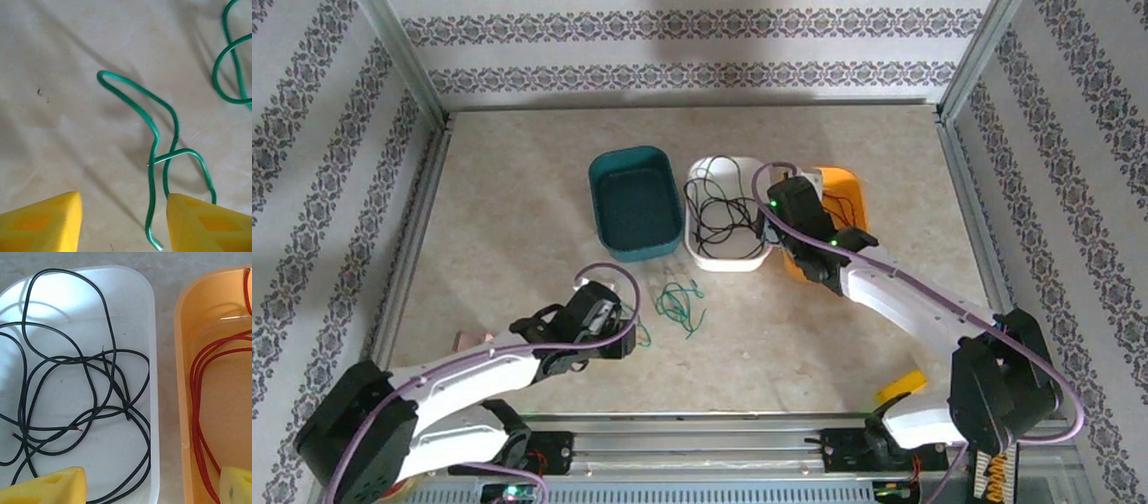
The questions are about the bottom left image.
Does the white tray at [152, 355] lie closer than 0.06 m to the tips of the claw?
No.
